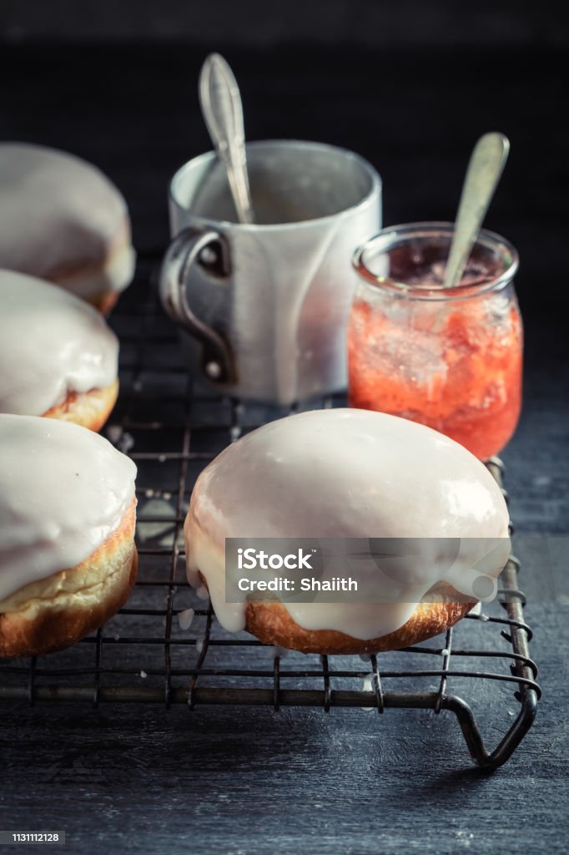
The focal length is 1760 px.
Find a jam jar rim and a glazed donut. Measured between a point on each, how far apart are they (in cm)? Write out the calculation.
Jam jar rim: at (434, 290), depth ≈ 58.1 cm
Glazed donut: at (349, 503), depth ≈ 50.7 cm
Offset in the image plane ≈ 7.4 cm
Depth offset = 58.1 - 50.7 = 7.4 cm
Total distance = √(offset in the image plane² + depth offset²) = √(7.4² + 7.4²) = 10.5 cm
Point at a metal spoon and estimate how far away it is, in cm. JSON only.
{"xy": [226, 129], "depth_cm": 66.2}
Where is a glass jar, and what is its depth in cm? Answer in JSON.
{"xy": [438, 335], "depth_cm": 59.1}
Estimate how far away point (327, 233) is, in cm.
62.0
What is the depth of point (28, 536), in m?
0.503
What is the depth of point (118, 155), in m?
0.886
